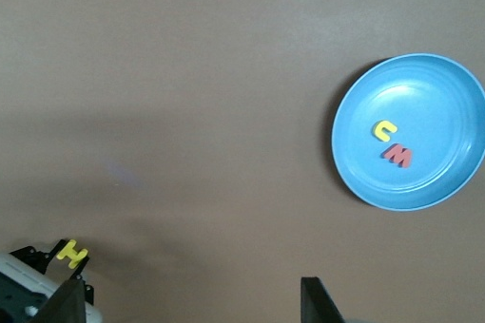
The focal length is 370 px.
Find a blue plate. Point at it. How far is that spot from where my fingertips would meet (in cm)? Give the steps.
Where the fingertips would meet: pixel (193, 283), depth ≈ 16.4 cm
Blue plate: pixel (409, 166), depth ≈ 47.5 cm
Forward = object depth - fingertip depth = 47.5 - 16.4 = 31.1 cm
Right of the fingertips ≈ 25.9 cm
Down from the fingertips ≈ -3.8 cm
Straight-line distance = √(forward² + right² + down²) = √(31.1² + 25.9² + (-3.8)²) = 40.7 cm
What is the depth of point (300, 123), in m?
0.468
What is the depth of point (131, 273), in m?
0.510
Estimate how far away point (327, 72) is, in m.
0.456
